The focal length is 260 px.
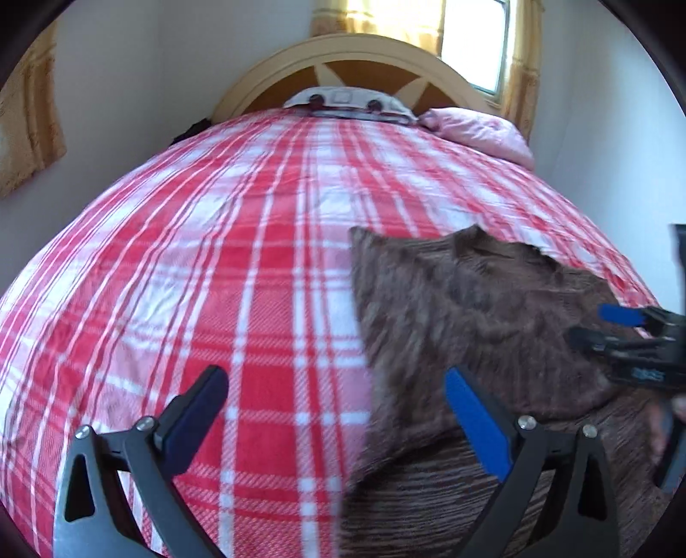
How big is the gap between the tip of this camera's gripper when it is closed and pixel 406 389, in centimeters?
4.7

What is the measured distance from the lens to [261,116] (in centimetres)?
99.0

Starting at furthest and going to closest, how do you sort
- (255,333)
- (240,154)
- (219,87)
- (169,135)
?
(169,135) → (219,87) → (240,154) → (255,333)

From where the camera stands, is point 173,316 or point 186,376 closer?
point 186,376

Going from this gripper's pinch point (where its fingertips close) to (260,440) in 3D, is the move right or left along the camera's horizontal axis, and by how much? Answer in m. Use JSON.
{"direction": "left", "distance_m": 0.040}

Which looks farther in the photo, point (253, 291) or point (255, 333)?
point (253, 291)

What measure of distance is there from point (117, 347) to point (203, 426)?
136 millimetres

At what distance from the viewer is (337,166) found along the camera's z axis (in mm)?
445

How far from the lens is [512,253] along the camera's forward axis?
0.271 metres

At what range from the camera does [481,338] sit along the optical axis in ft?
0.564

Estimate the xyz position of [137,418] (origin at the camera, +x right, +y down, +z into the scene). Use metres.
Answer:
(-0.122, 0.078, 0.113)

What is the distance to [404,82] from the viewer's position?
1117 millimetres

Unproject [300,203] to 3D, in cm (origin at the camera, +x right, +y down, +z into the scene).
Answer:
(-4.2, -10.9, 30.8)

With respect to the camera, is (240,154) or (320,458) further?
(240,154)

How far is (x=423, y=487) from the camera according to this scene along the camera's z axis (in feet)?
0.333

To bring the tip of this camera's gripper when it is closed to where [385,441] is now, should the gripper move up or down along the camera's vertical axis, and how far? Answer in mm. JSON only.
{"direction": "down", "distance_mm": 38}

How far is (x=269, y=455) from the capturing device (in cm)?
11.5

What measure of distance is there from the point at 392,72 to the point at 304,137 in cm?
101.2

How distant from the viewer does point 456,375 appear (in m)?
0.095

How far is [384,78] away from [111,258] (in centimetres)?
157.7

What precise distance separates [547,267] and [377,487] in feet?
1.035

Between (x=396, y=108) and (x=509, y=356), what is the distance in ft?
4.107

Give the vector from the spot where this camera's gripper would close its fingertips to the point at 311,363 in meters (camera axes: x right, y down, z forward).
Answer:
(-0.015, 0.010, 0.029)

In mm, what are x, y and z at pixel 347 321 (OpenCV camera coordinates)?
(9, 21, 187)

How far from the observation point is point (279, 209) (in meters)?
0.295

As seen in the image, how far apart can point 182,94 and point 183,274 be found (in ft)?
5.872

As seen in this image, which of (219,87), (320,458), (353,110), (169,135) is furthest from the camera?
(169,135)
